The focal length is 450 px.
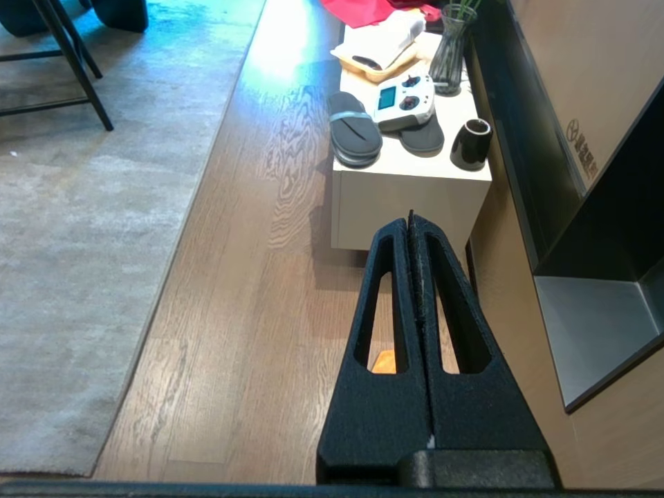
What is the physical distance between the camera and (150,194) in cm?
151.0

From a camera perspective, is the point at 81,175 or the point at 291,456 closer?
the point at 291,456

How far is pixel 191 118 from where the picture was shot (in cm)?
176.3

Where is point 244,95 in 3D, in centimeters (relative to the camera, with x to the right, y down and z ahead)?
(-36.1, -63.9, 186.5)

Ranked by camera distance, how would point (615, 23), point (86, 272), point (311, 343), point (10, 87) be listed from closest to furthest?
point (615, 23)
point (311, 343)
point (86, 272)
point (10, 87)

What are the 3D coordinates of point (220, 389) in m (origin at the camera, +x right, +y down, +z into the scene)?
(-0.273, 0.345, 1.117)

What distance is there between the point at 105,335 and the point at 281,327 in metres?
0.453

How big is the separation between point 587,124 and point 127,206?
4.369 ft

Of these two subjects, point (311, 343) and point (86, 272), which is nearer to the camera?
point (311, 343)

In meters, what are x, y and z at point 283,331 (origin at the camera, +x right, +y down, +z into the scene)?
(-0.130, 0.222, 1.213)

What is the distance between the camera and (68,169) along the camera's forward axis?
1.571m

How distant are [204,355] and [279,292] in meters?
0.260

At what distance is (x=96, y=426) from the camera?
3.451ft

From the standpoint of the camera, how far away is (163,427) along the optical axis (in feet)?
3.480

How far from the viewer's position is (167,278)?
131.1cm

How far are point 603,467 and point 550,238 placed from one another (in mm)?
421

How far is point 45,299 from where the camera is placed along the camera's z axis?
1.261m

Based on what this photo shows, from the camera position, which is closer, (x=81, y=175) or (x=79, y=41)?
(x=81, y=175)

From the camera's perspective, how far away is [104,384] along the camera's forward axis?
1117 mm

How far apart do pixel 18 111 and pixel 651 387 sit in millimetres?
1917

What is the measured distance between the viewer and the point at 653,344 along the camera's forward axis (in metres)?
0.573

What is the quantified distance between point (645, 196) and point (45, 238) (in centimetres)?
155.1

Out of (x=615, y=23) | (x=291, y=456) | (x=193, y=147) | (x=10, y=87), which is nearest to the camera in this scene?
(x=615, y=23)
